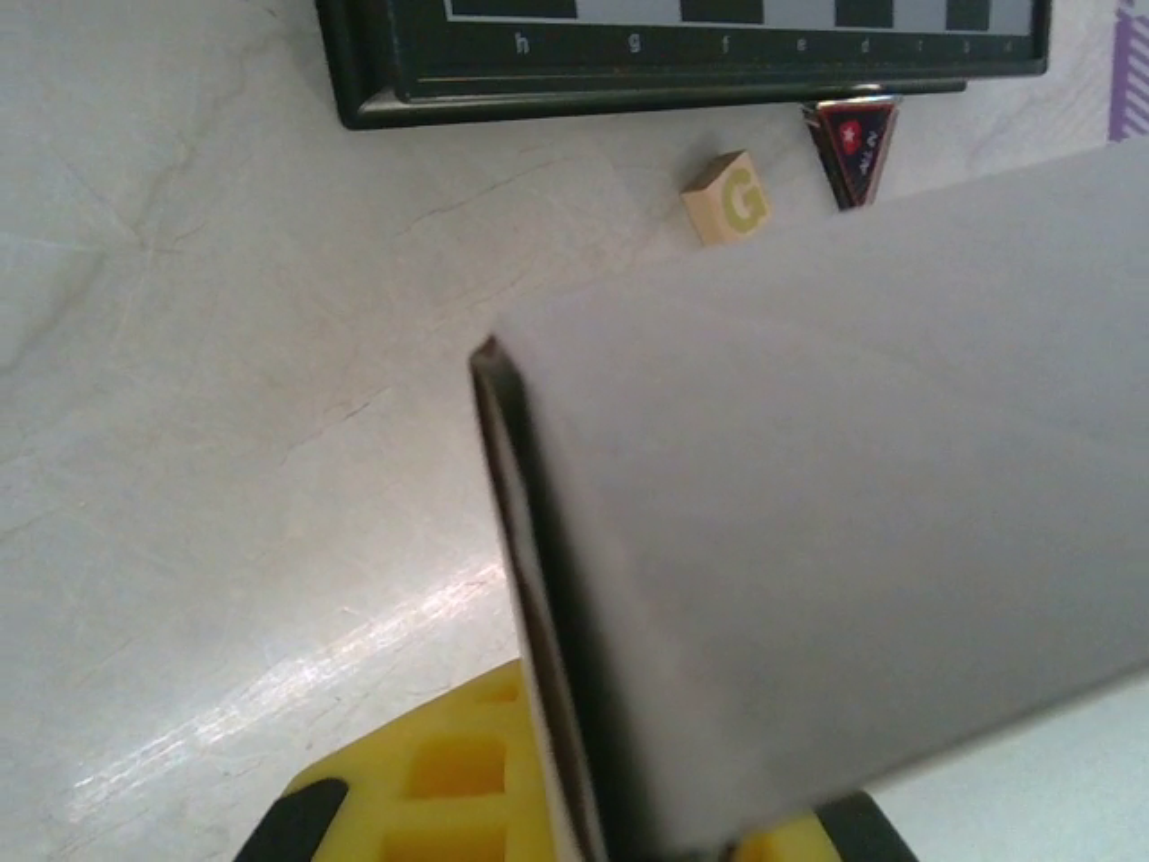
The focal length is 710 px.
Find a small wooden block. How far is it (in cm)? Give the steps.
Pixel: (727, 205)
Edge pixels: (690, 217), (762, 184)
Size in pixels = sqrt((762 - 690)**2 + (217 - 184)**2) = 79 px
Real size ~ 3.3 cm
Distance from the camera = focal length * real size / size in pixels = 710 * 3.3 / 79 = 29.7 cm
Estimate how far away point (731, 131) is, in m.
0.290
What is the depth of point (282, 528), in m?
0.210
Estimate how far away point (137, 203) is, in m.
0.174
